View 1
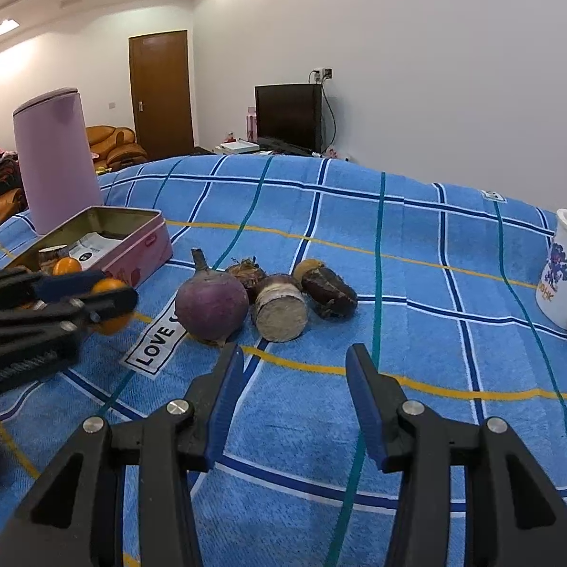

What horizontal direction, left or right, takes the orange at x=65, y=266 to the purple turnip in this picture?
right
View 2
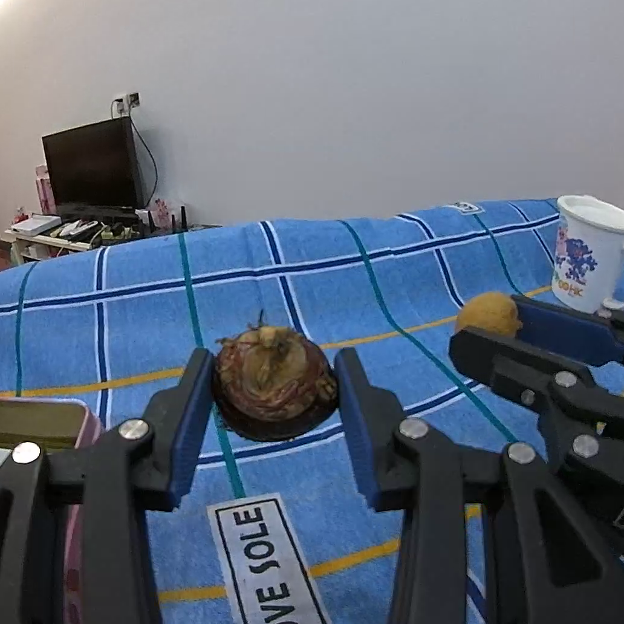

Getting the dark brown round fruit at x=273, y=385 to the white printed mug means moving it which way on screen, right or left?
right
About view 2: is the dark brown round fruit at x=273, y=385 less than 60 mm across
yes
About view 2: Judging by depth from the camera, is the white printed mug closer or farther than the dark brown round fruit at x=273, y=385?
farther
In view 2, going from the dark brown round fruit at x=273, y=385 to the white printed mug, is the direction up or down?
up
